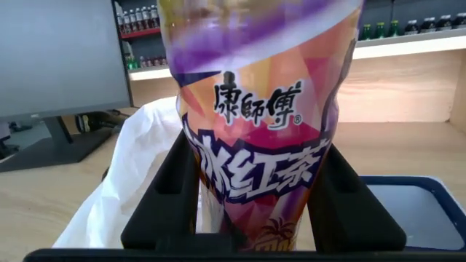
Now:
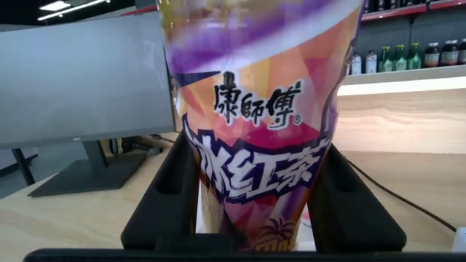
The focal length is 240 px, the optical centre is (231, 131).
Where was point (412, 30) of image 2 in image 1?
[393, 8]
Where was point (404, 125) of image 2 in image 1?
[349, 97]
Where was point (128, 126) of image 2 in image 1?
[85, 102]
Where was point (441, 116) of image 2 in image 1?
[381, 87]
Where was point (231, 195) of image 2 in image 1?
on the gripper
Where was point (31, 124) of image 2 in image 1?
out of view
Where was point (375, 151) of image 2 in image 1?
hidden
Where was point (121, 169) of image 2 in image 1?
[83, 146]
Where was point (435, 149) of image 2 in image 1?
[377, 120]
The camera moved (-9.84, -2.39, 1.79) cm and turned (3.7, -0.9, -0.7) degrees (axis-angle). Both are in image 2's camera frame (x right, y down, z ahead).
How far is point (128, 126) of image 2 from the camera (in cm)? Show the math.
Match in image 1: (85, 102)
Lens distortion: small
Corrected for the turn = (85, 102) rotated by (-3.7, 0.9, 0.7) degrees = (91, 116)
Parallax in x = 91 − 128 = -37 px
Pixels from centre = 91 − 231 = -140 px
Depth = (focal length × move right − pixels from centre × move ahead) / parallax = (240 × (-9.84) − (-140) × 1.79) / (-37) = (-2361.6 − (-250.6)) / (-37) = -2111 / (-37) = 57.1 cm
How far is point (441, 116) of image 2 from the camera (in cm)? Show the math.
Match in image 1: (381, 87)
Lens distortion: small
Corrected for the turn = (381, 87) rotated by (-3.7, 0.9, 0.7) degrees = (385, 104)
Parallax in x = 385 − 441 = -56 px
Pixels from centre = 385 − 231 = 154 px
Depth = (focal length × move right − pixels from centre × move ahead) / parallax = (240 × (-9.84) − 154 × 1.79) / (-56) = (-2361.6 − 275.66) / (-56) = -2637.26 / (-56) = 47.1 cm
